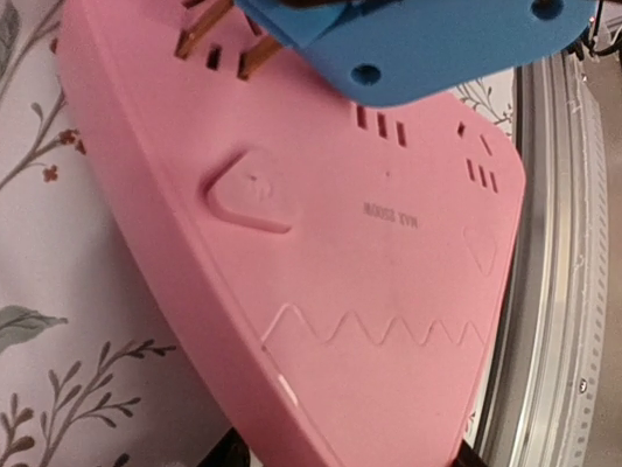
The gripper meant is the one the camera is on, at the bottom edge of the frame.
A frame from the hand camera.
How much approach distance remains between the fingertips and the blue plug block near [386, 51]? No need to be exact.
1 cm.
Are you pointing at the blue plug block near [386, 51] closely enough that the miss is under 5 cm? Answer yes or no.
No.
